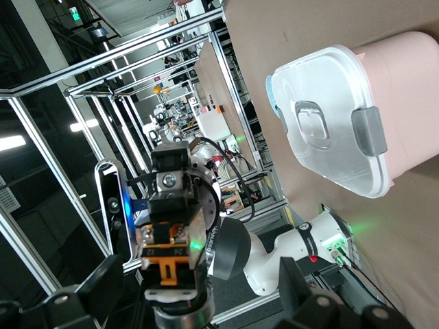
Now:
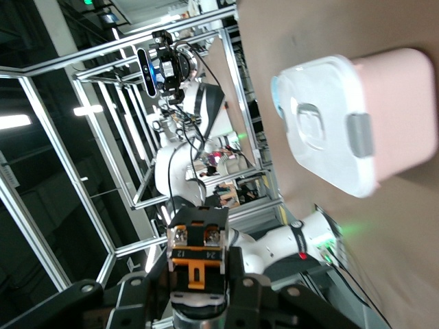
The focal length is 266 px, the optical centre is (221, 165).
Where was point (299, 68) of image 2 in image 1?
[294, 64]
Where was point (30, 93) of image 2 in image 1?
[21, 113]
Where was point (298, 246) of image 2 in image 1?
[308, 249]
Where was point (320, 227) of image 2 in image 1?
[329, 228]
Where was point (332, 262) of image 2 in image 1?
[344, 262]
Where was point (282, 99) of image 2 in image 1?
[279, 98]
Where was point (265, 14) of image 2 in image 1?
[253, 12]
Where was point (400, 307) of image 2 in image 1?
[423, 308]
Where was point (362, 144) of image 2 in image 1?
[371, 140]
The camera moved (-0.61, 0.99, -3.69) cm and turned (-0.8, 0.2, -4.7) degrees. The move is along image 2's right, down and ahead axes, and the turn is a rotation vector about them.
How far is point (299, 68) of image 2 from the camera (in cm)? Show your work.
Same point in image 1: (294, 64)
Lens distortion: small
With the camera's turn undone = (294, 64) rotated by (0.8, -0.2, 4.7) degrees = (302, 66)
Shift in x = 302 - 299 = 3 px, too small to triangulate
Estimated depth ~ 50.0 cm
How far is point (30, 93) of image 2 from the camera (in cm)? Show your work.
Same point in image 1: (21, 113)
Lens distortion: small
With the camera's turn undone = (21, 113) rotated by (0.8, -0.2, 4.7) degrees = (24, 93)
Shift in x = 24 - 30 = -6 px, too small to triangulate
Estimated depth ~ 138.9 cm
